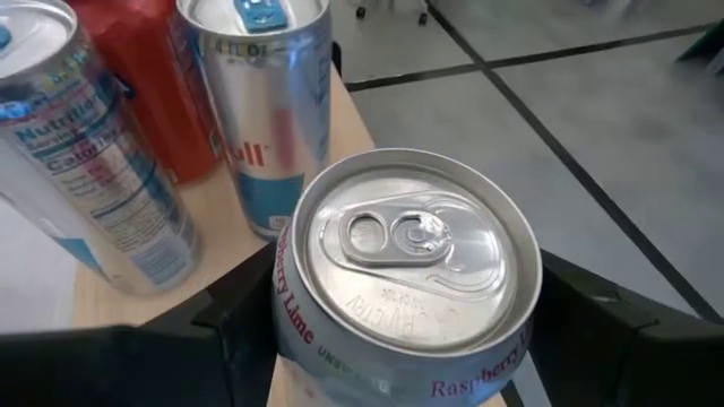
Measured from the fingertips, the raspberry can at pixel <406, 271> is 3 centimetres away.
